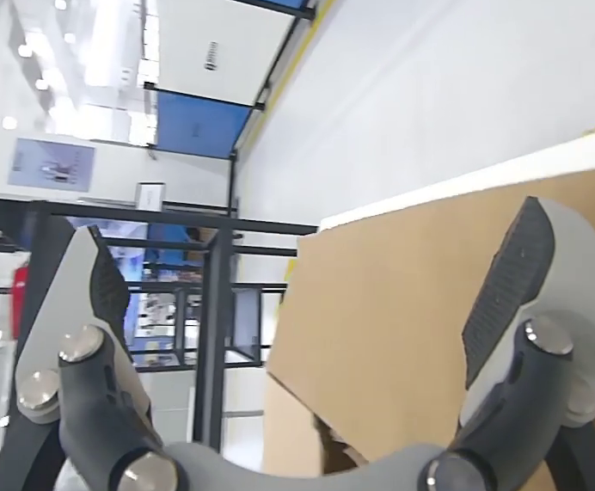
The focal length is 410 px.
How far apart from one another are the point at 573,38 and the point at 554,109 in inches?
7.12

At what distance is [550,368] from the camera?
2.73 inches

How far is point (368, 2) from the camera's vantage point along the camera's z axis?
1.977m

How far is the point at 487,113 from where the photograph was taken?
46.58 inches

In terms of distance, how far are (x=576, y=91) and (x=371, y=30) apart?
1.269 metres

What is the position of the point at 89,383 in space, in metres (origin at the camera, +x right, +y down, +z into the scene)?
(-0.036, 0.024, 0.077)

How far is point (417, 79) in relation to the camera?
5.044 ft

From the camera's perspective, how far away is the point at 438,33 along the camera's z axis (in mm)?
1417

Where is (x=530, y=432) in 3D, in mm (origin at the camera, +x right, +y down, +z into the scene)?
(35, 29, 65)

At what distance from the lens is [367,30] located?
1973 millimetres

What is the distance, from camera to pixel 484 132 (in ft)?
3.918

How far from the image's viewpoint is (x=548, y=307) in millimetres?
75

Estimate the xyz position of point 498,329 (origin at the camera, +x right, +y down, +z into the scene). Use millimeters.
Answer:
(39, 18, 83)

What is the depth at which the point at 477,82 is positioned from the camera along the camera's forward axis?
48.16 inches
